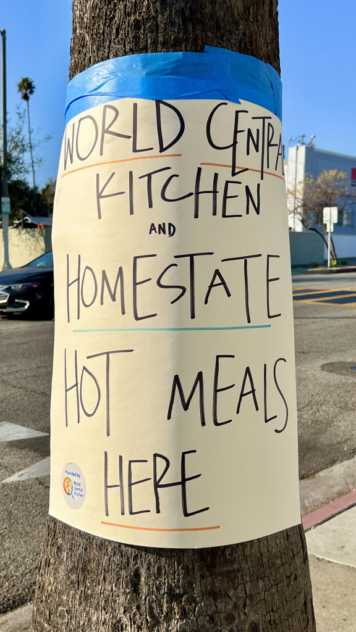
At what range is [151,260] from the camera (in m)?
1.48

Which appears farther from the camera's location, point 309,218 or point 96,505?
point 309,218

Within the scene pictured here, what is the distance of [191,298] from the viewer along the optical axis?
58.0 inches

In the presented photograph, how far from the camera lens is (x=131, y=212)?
4.91 ft

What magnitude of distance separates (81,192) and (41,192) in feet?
129

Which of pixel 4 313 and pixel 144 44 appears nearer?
pixel 144 44

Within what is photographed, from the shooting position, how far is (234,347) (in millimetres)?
1504

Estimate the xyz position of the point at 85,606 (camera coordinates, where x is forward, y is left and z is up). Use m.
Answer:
(1.56, 0.25, -0.79)

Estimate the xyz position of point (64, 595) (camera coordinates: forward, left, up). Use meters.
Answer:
(1.62, 0.32, -0.79)

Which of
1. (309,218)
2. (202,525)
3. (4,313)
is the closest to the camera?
(202,525)

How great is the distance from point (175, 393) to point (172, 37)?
94 centimetres

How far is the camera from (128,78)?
1.52 m

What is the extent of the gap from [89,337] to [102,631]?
785mm

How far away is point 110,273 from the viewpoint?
4.96 ft

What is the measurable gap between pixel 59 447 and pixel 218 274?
0.68m

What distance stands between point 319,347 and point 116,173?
7.74 metres

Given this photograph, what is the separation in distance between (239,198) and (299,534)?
1.01 metres

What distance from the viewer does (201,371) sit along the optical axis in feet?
4.85

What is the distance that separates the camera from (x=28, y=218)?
30828mm

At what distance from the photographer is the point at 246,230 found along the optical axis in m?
1.54

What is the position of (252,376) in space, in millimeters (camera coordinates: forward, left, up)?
(1541, -199, -161)

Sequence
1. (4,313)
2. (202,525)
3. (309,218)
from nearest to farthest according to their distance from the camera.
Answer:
(202,525) < (4,313) < (309,218)
